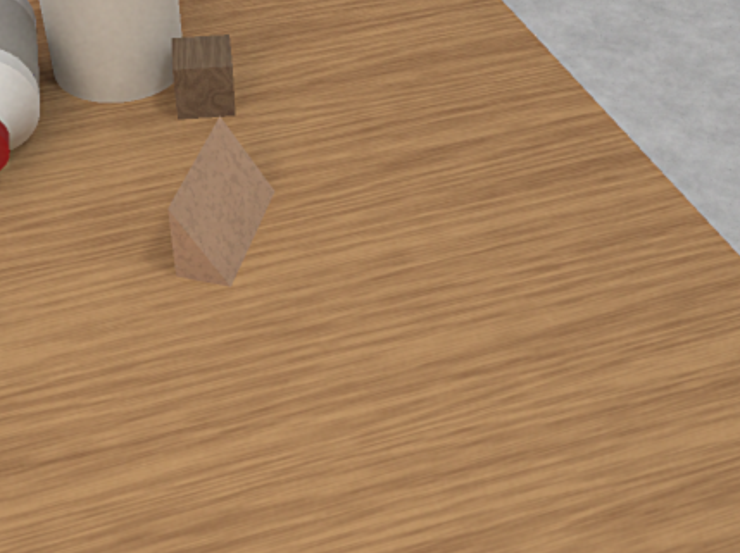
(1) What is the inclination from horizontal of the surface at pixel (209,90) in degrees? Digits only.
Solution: 90
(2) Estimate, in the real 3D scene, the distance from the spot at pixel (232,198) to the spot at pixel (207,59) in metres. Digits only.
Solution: 0.106
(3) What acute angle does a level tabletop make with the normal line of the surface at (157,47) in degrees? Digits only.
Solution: 0
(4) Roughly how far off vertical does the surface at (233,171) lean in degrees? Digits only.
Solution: 33
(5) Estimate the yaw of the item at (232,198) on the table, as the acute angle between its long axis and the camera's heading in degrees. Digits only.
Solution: 10
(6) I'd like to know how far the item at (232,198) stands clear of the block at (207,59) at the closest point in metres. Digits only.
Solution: 0.060
